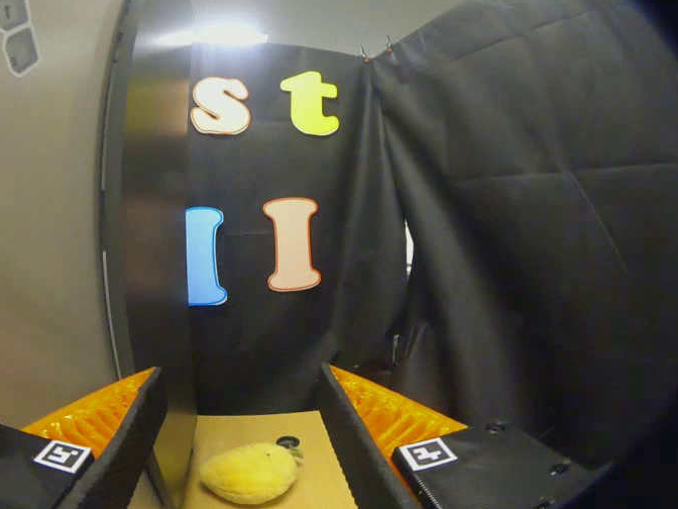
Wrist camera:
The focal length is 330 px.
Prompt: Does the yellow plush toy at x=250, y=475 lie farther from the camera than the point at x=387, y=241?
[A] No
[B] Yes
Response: [A]

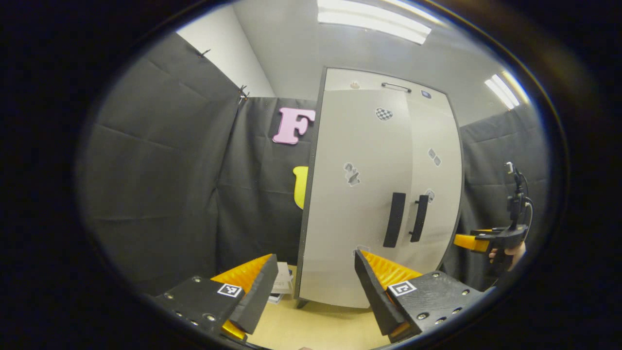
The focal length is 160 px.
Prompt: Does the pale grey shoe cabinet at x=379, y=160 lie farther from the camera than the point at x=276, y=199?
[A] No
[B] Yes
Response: [A]

